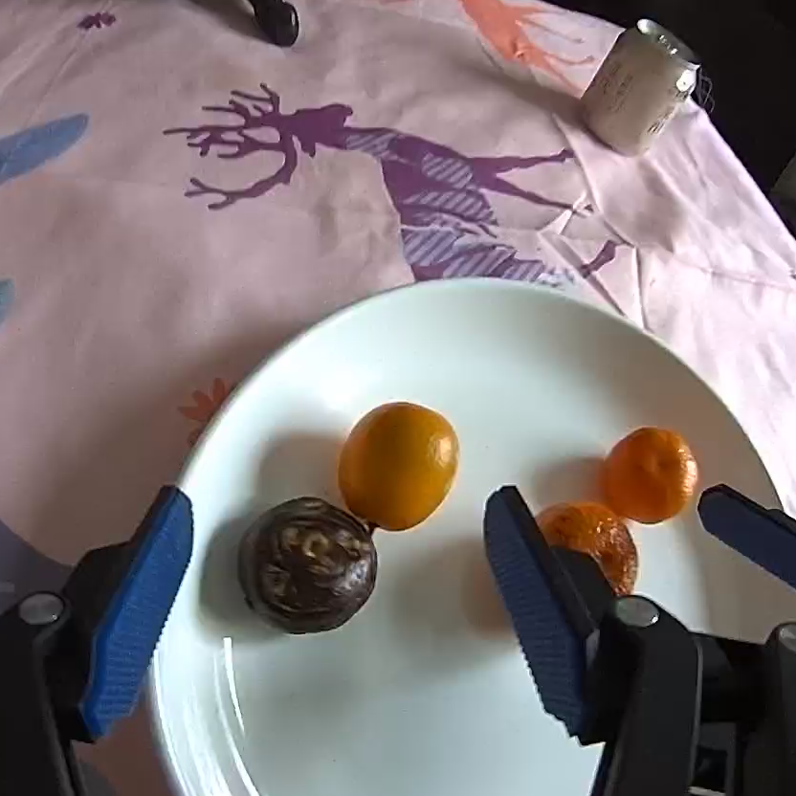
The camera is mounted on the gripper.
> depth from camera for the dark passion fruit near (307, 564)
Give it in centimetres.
From the viewpoint of this photo, the dark passion fruit near (307, 564) is 15.4 centimetres away.
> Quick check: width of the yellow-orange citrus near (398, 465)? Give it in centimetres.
The true width of the yellow-orange citrus near (398, 465) is 3.6 centimetres.
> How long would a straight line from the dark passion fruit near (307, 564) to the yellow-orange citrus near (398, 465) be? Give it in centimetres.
distance from the dark passion fruit near (307, 564) to the yellow-orange citrus near (398, 465) is roughly 3.9 centimetres
